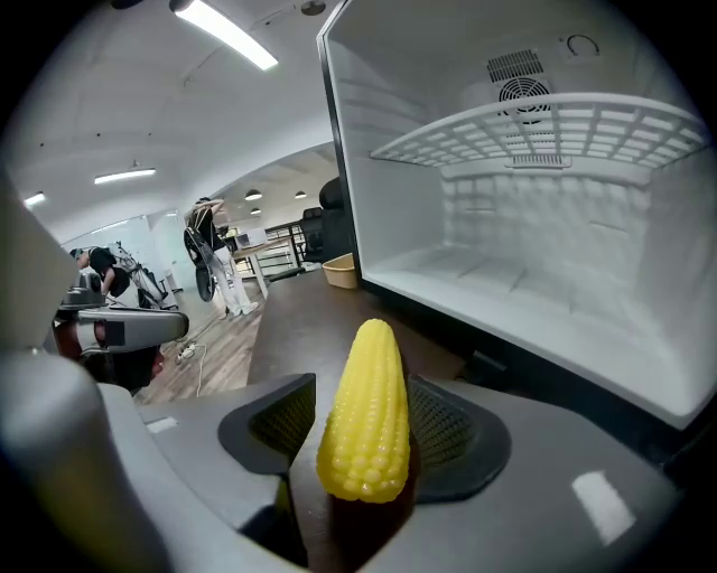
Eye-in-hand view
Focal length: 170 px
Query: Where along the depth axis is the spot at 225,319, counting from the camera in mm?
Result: 2006
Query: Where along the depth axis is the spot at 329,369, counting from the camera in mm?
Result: 173
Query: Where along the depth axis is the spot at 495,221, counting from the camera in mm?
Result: 235
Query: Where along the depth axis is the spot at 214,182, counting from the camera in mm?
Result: 2645
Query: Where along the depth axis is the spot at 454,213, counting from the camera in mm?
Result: 296
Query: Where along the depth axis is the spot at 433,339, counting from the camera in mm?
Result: 186
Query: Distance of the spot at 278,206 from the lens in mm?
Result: 3831
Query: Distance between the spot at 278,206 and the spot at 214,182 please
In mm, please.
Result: 1606
